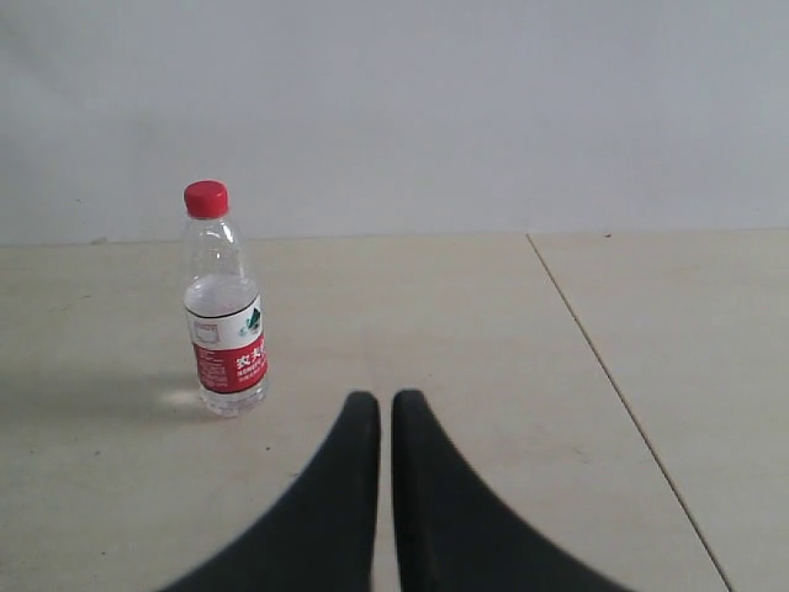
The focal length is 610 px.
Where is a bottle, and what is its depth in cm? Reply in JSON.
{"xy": [224, 302], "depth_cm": 51.6}
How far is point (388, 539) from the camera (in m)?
0.108
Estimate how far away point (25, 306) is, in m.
0.721
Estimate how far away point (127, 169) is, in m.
0.772
